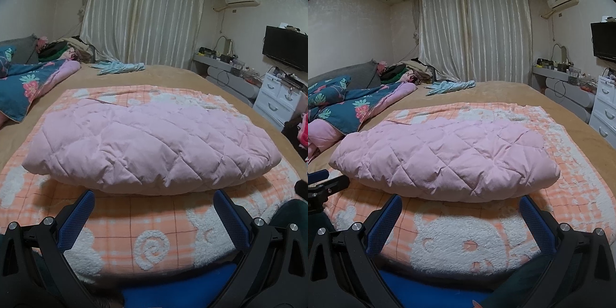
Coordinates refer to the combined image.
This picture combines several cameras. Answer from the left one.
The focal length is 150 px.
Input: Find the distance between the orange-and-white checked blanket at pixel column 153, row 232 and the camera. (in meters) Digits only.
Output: 0.232
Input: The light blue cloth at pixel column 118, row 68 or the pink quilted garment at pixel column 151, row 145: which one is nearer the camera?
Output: pink quilted garment
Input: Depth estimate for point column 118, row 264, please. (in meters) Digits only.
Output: 0.189
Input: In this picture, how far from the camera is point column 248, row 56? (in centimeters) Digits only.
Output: 157.1
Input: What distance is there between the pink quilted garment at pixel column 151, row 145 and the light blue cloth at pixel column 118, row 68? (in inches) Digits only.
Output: 46.0
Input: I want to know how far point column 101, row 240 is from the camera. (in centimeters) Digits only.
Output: 20.6
